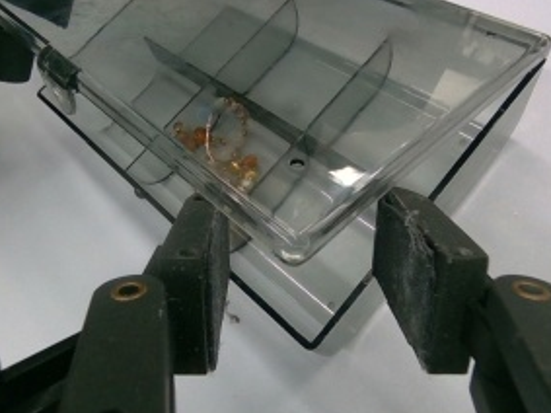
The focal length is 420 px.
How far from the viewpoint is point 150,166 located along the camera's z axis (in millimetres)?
215

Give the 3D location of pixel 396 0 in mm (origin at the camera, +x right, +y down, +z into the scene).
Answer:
(47, -80, 164)

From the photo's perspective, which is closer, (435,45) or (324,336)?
(324,336)

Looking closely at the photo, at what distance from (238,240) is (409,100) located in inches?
3.97

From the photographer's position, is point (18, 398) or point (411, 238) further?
point (411, 238)

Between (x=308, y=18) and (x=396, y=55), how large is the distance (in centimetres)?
5.3

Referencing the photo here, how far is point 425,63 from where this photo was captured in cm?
18.0

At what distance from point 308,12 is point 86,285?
0.569ft

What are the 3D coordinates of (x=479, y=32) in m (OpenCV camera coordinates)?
(0.072, -0.061, 0.148)

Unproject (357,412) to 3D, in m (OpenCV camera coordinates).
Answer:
(0.029, 0.072, 0.150)

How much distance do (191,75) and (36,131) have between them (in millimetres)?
119

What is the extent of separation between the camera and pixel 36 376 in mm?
61

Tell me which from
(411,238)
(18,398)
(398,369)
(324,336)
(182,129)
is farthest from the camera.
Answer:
(182,129)

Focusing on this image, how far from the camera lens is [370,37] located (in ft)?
0.63

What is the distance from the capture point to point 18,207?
238 millimetres

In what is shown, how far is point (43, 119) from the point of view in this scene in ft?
0.87

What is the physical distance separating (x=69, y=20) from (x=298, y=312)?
167mm

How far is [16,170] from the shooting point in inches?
9.90

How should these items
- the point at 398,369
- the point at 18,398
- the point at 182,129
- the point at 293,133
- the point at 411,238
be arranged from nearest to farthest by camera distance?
the point at 18,398 → the point at 411,238 → the point at 398,369 → the point at 293,133 → the point at 182,129

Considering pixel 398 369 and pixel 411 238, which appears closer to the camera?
pixel 411 238

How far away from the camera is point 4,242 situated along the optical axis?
0.23 metres

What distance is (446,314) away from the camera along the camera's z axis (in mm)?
76

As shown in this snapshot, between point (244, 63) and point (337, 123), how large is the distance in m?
0.06
